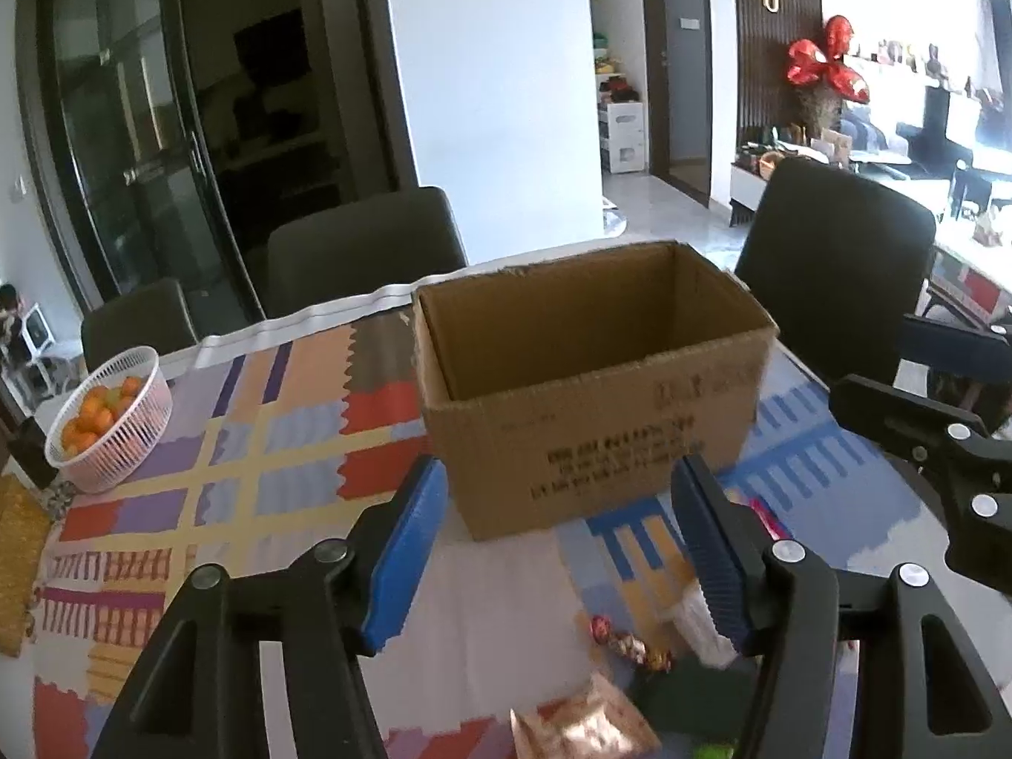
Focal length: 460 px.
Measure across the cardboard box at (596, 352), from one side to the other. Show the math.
Real span ≈ 20.2 cm
Opposite edges: (577, 256), (626, 502)
Span in the image = √((626 - 577)² + (502 - 256)²) = 251 px
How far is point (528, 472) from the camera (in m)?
0.29
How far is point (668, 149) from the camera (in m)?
3.41
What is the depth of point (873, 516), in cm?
29.8
